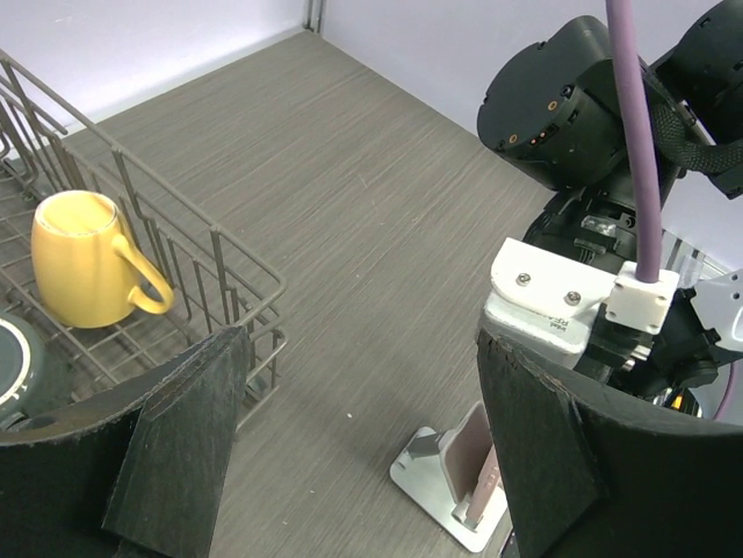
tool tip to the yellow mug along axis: 15.9 cm
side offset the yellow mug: 22.0 cm to the left
